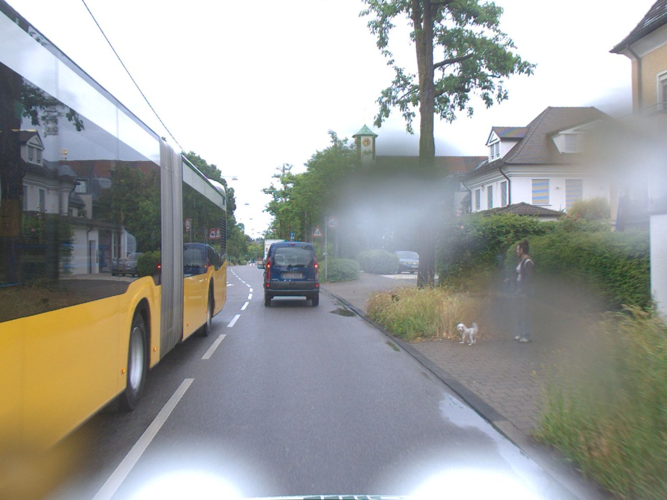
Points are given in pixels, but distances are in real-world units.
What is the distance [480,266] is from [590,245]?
1182cm

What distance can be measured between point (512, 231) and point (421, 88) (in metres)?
10.8

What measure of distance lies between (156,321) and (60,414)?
9.72 ft

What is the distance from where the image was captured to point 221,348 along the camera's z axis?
35.7 feet

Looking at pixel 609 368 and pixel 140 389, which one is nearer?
pixel 609 368

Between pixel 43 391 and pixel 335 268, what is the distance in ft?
100

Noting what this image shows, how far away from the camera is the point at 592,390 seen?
4.96 m

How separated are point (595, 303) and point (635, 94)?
12.9 m

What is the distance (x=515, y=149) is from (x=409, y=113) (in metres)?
26.4

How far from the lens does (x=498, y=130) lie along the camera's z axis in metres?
42.8

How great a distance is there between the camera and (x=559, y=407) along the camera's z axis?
546 cm

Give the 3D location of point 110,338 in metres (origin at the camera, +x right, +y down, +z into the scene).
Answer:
(-1.78, 0.68, 5.36)

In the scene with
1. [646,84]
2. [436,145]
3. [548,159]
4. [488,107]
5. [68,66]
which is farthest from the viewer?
[548,159]

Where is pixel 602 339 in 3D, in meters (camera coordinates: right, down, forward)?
(1.99, 0.63, 5.03)

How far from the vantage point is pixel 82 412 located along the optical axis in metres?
4.75

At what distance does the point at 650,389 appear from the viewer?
14.8ft

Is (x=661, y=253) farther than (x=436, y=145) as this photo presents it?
No

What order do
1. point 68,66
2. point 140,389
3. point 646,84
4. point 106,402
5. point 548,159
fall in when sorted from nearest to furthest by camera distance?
1. point 68,66
2. point 106,402
3. point 140,389
4. point 646,84
5. point 548,159

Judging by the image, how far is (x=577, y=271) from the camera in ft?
45.1

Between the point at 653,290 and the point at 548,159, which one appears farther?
the point at 548,159

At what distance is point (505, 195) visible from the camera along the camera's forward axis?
40.5 m

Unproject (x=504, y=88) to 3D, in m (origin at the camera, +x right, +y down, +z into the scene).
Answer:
(3.94, -3.56, 15.61)

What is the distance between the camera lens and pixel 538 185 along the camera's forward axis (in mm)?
39320
